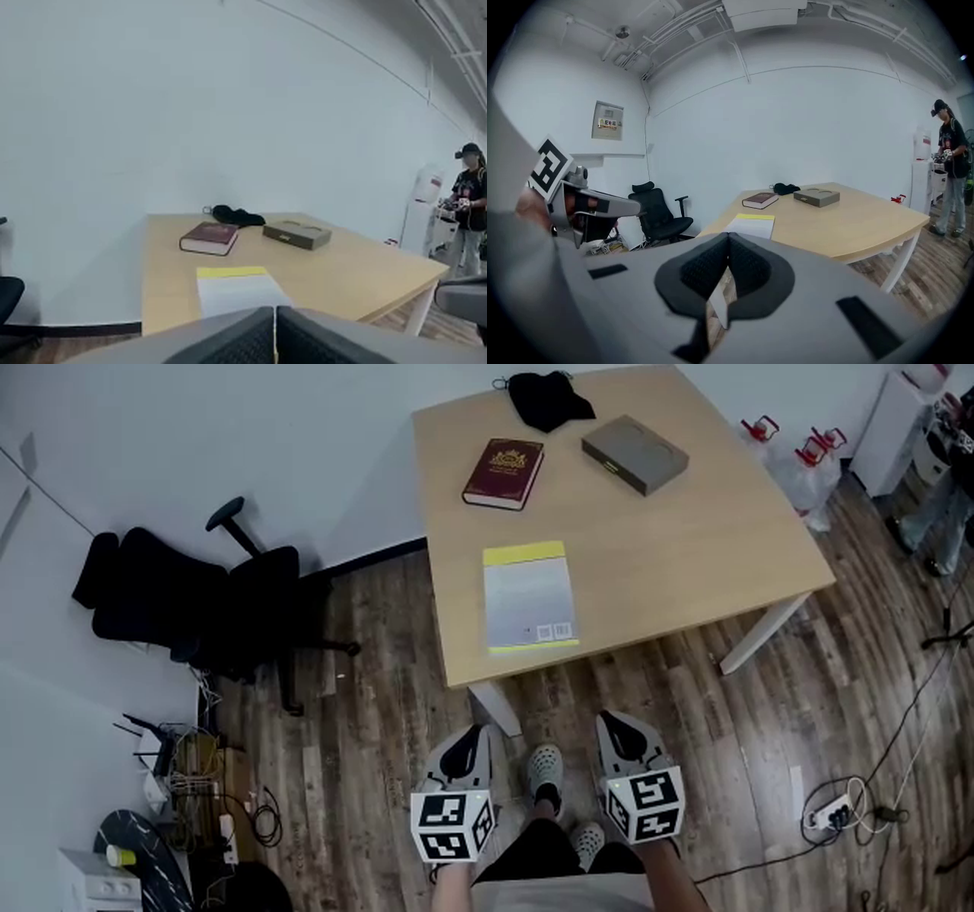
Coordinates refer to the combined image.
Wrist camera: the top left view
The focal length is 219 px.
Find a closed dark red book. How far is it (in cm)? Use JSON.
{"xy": [209, 239], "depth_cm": 68.4}
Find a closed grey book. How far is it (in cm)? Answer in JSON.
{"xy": [296, 236], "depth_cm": 83.2}
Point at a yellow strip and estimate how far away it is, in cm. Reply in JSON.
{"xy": [232, 271], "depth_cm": 55.1}
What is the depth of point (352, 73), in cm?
158.3
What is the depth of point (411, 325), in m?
0.765
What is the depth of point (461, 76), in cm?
296.3
